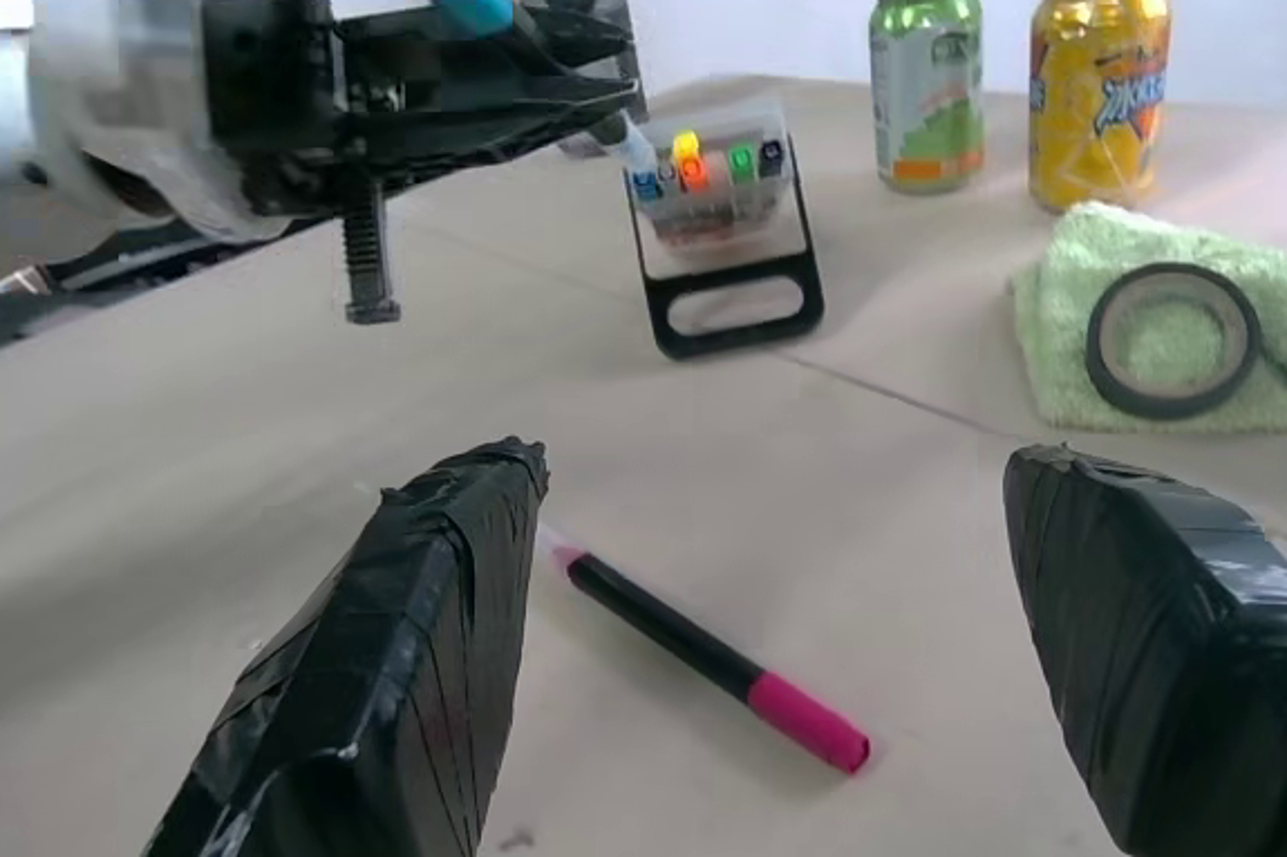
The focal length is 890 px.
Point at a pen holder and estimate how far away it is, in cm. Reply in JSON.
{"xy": [719, 213], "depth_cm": 39.7}
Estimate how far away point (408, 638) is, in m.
0.064
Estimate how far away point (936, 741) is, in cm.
21.6
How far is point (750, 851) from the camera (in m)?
0.201
